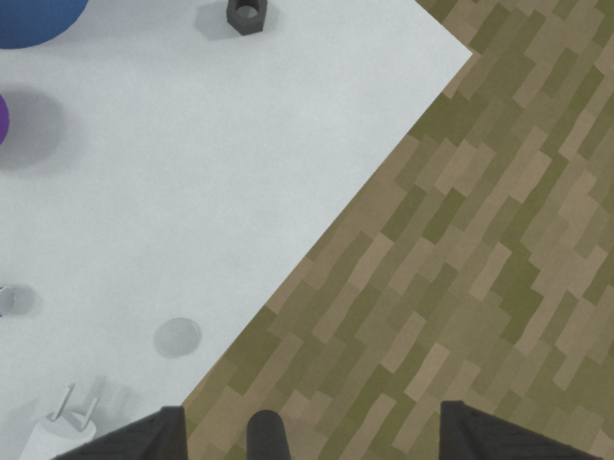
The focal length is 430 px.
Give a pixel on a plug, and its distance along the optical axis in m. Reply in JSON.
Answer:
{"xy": [60, 430], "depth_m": 0.182}

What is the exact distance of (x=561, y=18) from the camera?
1217mm

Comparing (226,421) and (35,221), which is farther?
(226,421)

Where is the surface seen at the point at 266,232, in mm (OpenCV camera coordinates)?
(-21, 1, 221)

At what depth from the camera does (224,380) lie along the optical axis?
1.020 meters

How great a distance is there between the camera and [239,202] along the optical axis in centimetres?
22.1

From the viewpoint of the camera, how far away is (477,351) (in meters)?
1.112

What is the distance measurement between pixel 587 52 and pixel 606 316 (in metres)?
0.751

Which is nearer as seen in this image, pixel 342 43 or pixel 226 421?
pixel 342 43

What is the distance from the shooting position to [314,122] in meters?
0.229

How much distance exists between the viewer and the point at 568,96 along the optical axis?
1203 mm

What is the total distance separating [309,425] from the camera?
104.0 centimetres

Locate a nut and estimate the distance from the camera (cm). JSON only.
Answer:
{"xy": [247, 24], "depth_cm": 21.7}

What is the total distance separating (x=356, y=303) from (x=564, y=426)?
65.5 cm

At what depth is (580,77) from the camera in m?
1.213

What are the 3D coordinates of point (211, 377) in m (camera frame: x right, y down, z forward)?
(-0.228, 0.351, 1.016)

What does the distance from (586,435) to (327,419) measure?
0.707 metres

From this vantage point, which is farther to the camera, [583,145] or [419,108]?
[583,145]

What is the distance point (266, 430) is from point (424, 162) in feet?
2.490
